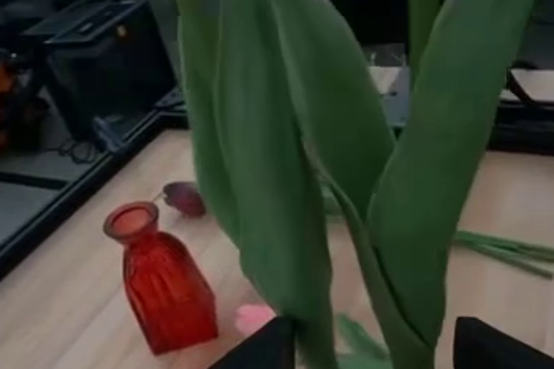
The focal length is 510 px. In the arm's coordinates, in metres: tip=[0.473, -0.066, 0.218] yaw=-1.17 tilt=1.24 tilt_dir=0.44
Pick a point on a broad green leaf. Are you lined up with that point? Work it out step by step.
Broad green leaf: pixel (334, 94)
Going straight down, the gripper lands at: (380, 343)
Gap right in the image ≈ -0.005 m
Gap up in the image ≈ 0.017 m
Image right, in the arm's axes = (cos(yaw), sin(yaw)) = (cos(-1.17), sin(-1.17)) = (0.390, -0.921)
Image up, in the arm's axes = (-sin(yaw), cos(yaw)) = (0.921, 0.390)
Move = gap right × image right + gap up × image up = -0.005 × (0.390, -0.921) + 0.017 × (0.921, 0.390) = (0.014, 0.011) m
New position = tip + move = (0.473, -0.066) + (0.014, 0.011) = (0.487, -0.055) m
Length of the move = √(0.014² + 0.011²) = 0.018 m
Lined up (within 0.02 m)? 0.018 < 0.02, so yes
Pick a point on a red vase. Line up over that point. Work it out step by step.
Red vase: pixel (168, 292)
Going straight down, the gripper lands at: (380, 343)
Gap right in the image ≈ -0.145 m
Gap up in the image ≈ 0.194 m
Image right, in the arm's axes = (cos(yaw), sin(yaw)) = (cos(-1.17), sin(-1.17)) = (0.390, -0.921)
Image up, in the arm's axes = (-sin(yaw), cos(yaw)) = (0.921, 0.390)
Move = gap right × image right + gap up × image up = -0.145 × (0.390, -0.921) + 0.194 × (0.921, 0.390) = (0.122, 0.209) m
New position = tip + move = (0.473, -0.066) + (0.122, 0.209) = (0.595, 0.143) m
Length of the move = √(0.122² + 0.209²) = 0.242 m
Lined up to begin with (within 0.02 m)? 0.242 ≥ 0.02, so no
